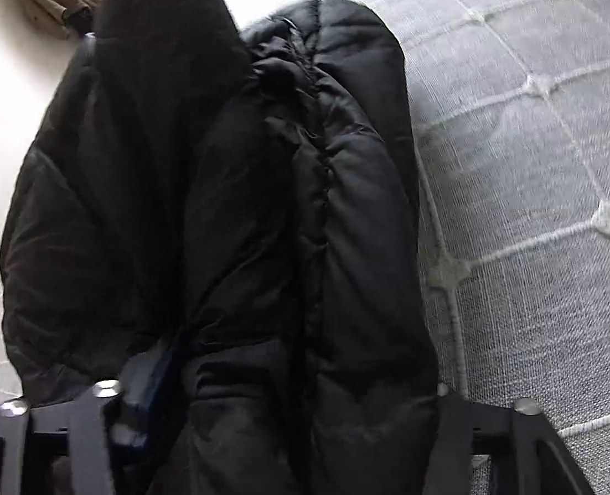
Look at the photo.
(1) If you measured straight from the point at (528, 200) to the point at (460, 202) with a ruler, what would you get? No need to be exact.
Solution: around 3 cm
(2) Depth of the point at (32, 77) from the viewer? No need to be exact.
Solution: around 148 cm
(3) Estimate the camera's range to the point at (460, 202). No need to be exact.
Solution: around 14 cm
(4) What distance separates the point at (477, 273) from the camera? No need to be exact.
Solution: around 13 cm
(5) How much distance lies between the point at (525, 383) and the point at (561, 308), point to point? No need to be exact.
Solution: around 3 cm
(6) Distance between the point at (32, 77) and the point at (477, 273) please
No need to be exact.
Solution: around 252 cm
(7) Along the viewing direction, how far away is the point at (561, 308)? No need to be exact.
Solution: around 10 cm
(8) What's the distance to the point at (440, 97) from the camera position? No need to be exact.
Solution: around 16 cm
